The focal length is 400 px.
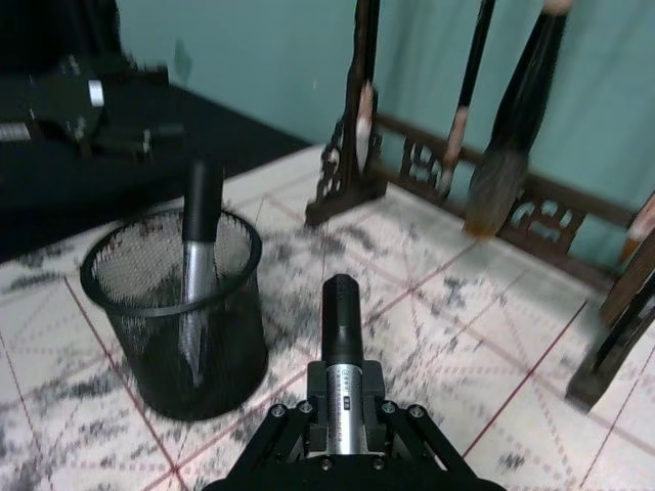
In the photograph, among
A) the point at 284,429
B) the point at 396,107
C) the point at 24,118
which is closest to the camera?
the point at 284,429

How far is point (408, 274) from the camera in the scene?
0.332 m

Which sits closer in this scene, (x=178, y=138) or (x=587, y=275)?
(x=587, y=275)

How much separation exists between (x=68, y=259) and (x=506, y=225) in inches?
13.88

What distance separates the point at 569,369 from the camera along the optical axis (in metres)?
0.261

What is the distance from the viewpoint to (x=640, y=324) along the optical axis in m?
0.220

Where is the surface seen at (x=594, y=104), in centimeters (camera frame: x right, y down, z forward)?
(20.7, -10.9, 30.8)

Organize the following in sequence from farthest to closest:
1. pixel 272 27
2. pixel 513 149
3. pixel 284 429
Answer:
pixel 272 27 → pixel 513 149 → pixel 284 429

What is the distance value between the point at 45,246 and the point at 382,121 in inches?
12.34

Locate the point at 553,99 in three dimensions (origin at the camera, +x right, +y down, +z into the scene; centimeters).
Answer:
(18.6, -11.9, 32.6)

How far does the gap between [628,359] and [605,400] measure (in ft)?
0.142

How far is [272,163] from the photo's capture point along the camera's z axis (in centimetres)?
48.7

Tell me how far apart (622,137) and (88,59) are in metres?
0.417

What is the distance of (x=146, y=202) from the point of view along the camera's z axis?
1.355ft

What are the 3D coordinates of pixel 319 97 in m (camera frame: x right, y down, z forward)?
(-0.007, -0.186, 0.506)

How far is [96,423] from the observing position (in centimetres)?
22.8

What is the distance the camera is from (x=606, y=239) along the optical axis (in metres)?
0.337

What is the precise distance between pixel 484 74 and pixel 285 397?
1.034 feet

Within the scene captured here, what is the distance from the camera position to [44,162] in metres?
0.478

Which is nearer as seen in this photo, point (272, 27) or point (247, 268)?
point (247, 268)

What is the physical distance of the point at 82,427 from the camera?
8.92 inches

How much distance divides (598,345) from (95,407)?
32.9cm
